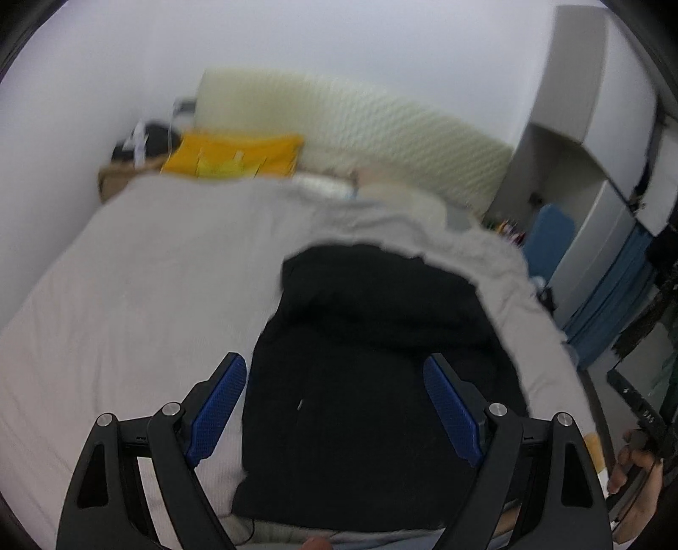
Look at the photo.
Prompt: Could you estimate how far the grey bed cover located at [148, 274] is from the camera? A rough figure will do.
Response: 0.53 m

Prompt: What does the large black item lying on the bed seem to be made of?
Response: It seems to be made of soft fabric.

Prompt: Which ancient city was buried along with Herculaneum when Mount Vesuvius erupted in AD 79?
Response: Pompeii

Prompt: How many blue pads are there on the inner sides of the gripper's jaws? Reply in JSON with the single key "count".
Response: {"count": 2}

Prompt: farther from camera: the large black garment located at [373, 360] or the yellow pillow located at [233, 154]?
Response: The yellow pillow

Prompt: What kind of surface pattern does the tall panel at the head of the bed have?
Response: It has a quilted pattern of small, repeated diamond-like shapes.

